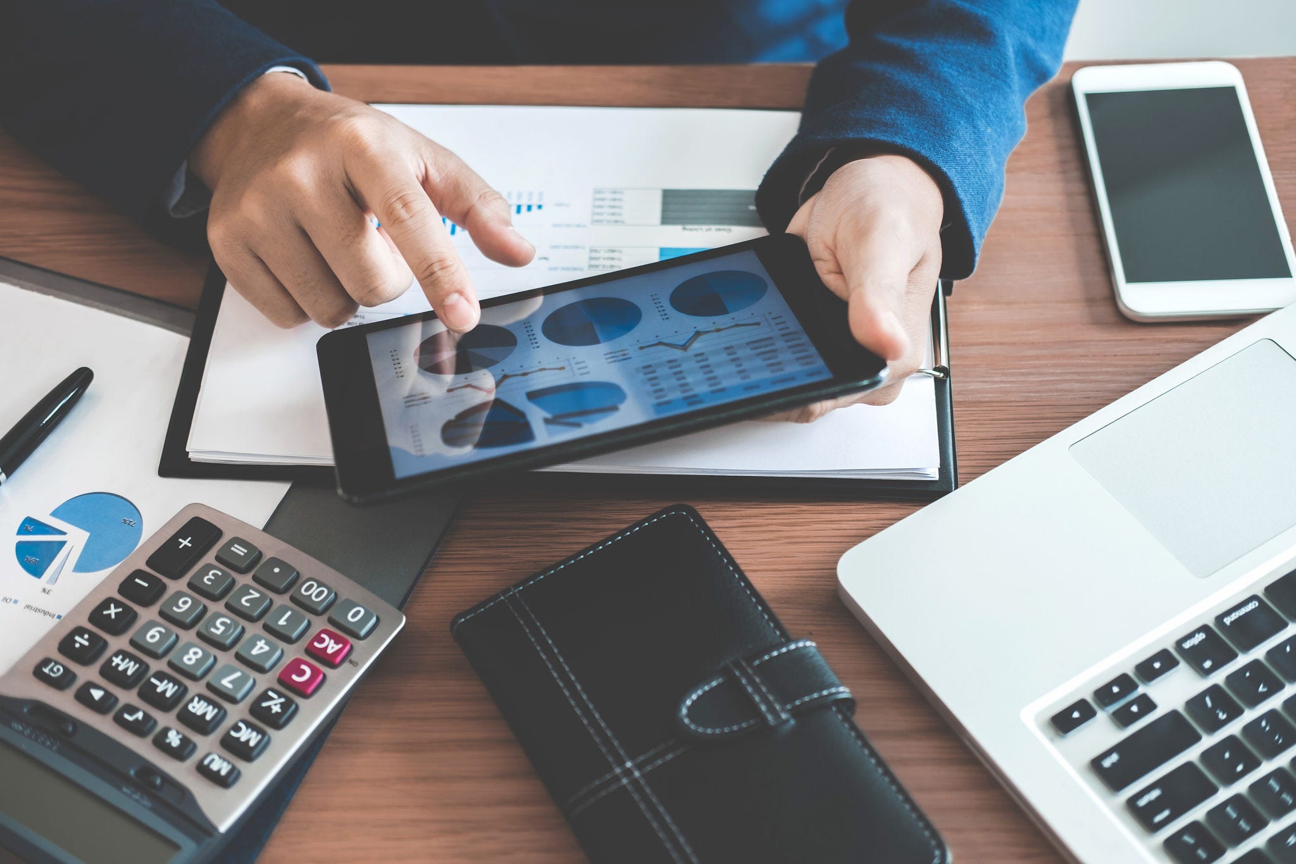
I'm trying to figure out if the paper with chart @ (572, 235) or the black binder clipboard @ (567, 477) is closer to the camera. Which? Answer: black binder clipboard
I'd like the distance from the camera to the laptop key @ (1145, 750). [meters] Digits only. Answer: 0.274
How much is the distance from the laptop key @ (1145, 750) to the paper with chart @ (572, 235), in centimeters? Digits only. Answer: 24.2
